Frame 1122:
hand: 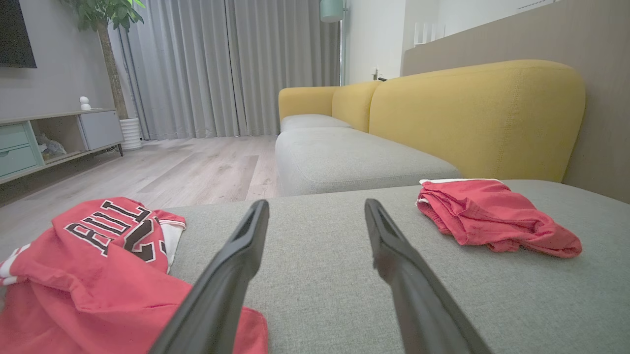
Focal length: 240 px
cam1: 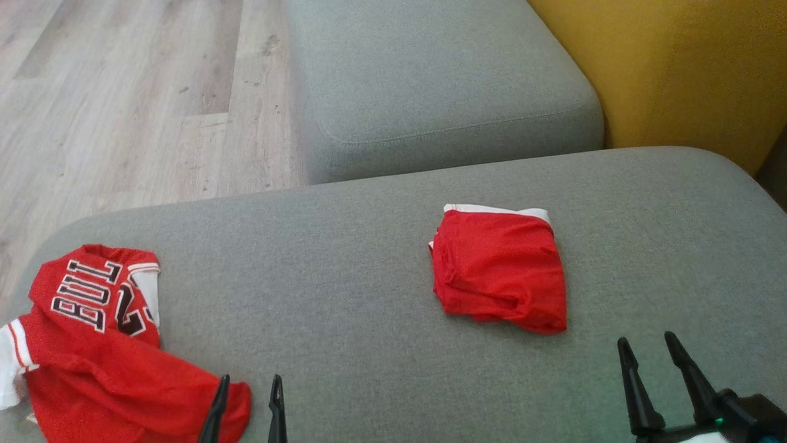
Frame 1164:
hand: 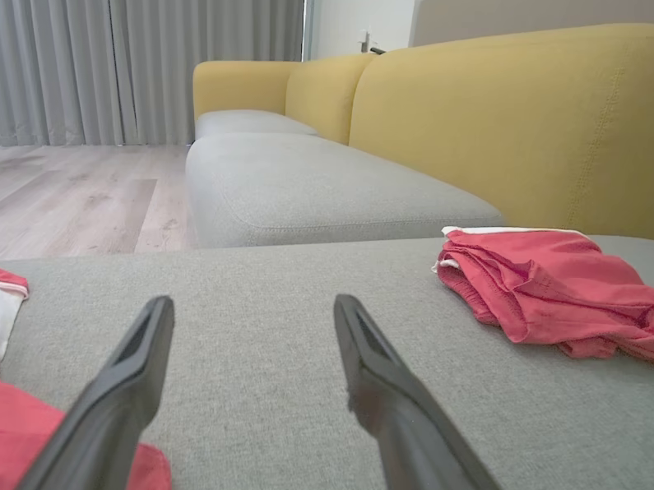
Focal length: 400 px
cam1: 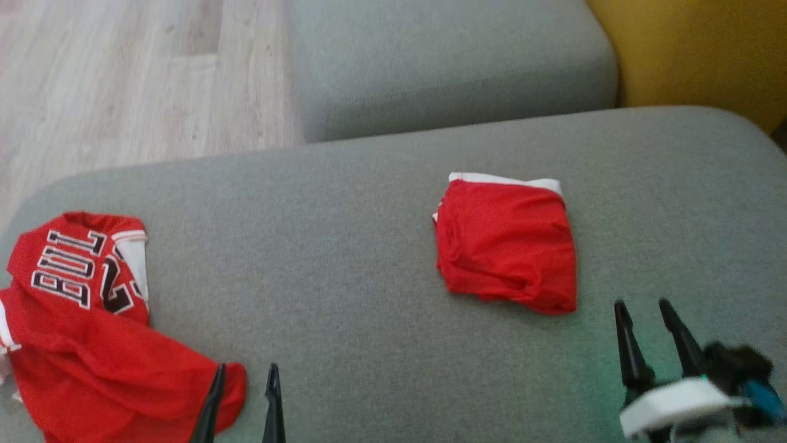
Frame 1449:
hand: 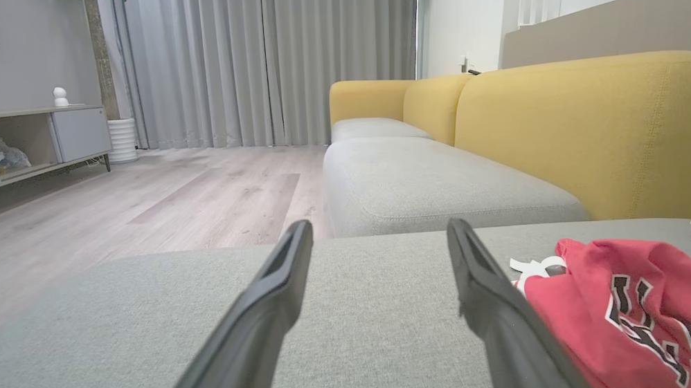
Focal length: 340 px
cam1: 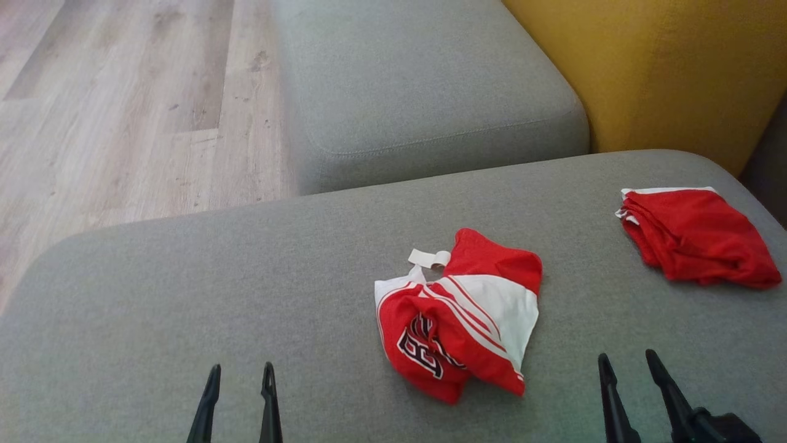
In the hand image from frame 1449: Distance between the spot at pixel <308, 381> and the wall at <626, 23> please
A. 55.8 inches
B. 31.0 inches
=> A
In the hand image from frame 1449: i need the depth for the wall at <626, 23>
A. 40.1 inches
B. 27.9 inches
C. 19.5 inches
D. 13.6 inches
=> A
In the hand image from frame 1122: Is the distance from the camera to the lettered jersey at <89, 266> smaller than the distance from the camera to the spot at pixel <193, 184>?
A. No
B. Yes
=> B
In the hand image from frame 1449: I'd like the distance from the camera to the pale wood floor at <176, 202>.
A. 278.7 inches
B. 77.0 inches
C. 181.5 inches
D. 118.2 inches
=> B
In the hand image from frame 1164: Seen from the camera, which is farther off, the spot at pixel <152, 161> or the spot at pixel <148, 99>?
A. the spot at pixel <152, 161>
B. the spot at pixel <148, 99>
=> B
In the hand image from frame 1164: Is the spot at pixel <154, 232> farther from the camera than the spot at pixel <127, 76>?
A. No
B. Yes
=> A
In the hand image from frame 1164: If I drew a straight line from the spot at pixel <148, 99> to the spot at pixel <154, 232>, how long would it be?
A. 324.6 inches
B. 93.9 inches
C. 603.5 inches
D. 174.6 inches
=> B
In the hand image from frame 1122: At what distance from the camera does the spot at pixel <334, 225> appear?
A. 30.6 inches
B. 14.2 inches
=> B
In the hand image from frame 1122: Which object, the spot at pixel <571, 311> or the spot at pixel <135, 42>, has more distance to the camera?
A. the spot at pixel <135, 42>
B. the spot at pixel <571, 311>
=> A
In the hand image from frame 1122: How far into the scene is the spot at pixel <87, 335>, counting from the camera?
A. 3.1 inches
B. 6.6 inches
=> B
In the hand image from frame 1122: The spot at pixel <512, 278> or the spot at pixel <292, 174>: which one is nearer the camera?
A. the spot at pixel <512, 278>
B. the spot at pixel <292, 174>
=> A
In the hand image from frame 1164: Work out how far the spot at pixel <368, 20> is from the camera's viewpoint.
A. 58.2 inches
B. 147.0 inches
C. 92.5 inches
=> C
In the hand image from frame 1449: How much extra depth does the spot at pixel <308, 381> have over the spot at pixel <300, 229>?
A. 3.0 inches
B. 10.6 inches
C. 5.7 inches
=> C
